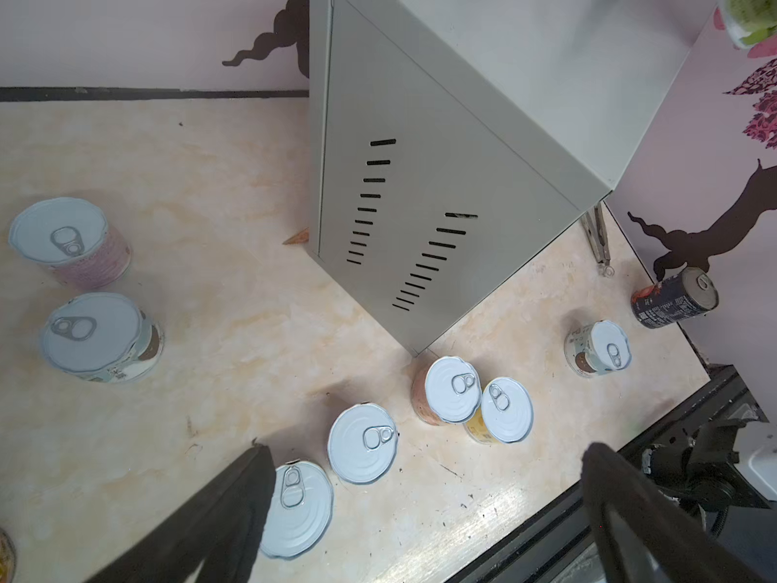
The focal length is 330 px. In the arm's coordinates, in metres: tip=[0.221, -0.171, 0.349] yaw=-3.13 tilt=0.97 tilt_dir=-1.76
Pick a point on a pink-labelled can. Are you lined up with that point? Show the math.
Pink-labelled can: pixel (63, 235)
Where the gripper would land if lowered straight down: (343, 463)
Error right in the image ≈ -0.301 m
Error up in the image ≈ 0.195 m
Image right, in the arm's axes = (cos(yaw), sin(yaw)) = (cos(-3.13), sin(-3.13)) = (-1.000, -0.012)
Image up, in the arm's axes = (-sin(yaw), cos(yaw)) = (0.012, -1.000)
Move = error right * image right + error up * image up = -0.301 * (-1.000, -0.012) + 0.195 * (0.012, -1.000) = (0.303, -0.191) m
Goal = tip + move = (0.221, -0.171) + (0.303, -0.191) = (0.524, -0.362) m
Distance to move = sqrt(0.303^2 + (-0.191)^2) = 0.358 m
Lined up (within 0.02 m)? 0.358 >= 0.02, so no
